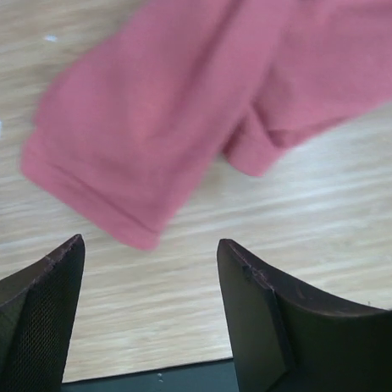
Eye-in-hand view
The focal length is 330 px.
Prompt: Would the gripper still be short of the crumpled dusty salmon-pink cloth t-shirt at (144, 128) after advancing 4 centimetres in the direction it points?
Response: yes

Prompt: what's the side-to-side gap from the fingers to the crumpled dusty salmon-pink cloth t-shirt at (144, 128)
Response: Taken left-right from the claw, the crumpled dusty salmon-pink cloth t-shirt at (144, 128) is located 0.7 centimetres to the left.

